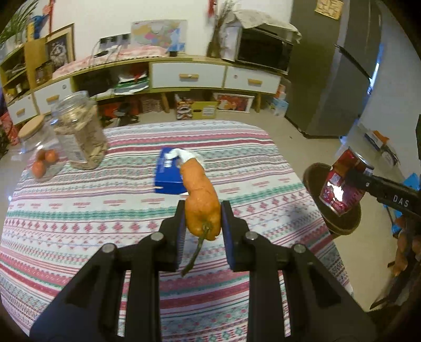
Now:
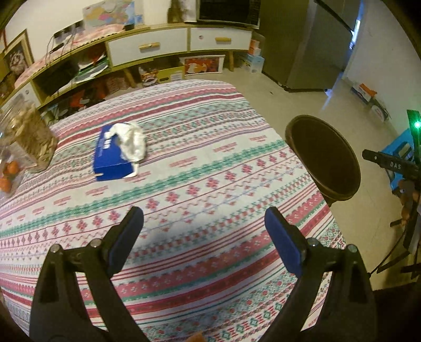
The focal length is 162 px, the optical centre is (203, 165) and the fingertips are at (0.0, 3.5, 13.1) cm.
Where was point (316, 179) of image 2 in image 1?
[323, 215]
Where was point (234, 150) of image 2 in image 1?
[267, 187]
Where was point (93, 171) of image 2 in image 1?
[152, 183]
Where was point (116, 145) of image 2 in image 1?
[176, 166]
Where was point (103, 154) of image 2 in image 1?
[165, 171]
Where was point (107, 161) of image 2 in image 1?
[168, 178]
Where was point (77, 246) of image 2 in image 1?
[128, 243]
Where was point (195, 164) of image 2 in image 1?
[238, 193]
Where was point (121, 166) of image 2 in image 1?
[179, 185]
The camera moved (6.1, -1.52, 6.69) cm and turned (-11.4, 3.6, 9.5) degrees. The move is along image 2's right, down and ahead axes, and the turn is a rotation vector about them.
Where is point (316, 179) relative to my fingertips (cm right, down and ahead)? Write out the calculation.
Match in image 1: (323, 215)
Lens distortion: too large to triangulate
Estimated depth ≈ 25.7 cm
Right of the camera ≈ 21.8 cm
Down from the camera ≈ 2.7 cm
Offset = (right, down, depth) - fingertips = (21.8, 2.7, 25.7) - (0.0, 3.5, 13.1) = (21.8, -0.8, 12.6) cm
Would the fingertips close on that exact spot? no
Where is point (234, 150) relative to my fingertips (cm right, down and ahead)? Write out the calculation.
Match in image 1: (267, 187)
Lens distortion: too large to triangulate
Estimated depth ≈ 24.8 cm
Right of the camera = (x - centre x) × depth / focal length = (234 - 203) × 24.8 / 162 = 4.7 cm
Down from the camera = (y - centre y) × depth / focal length = (150 - 165) × 24.8 / 162 = -2.3 cm
Offset = (right, down, depth) - fingertips = (4.7, -2.3, 24.8) - (0.0, 3.5, 13.1) = (4.7, -5.8, 11.7) cm
Would the fingertips close on that exact spot? no
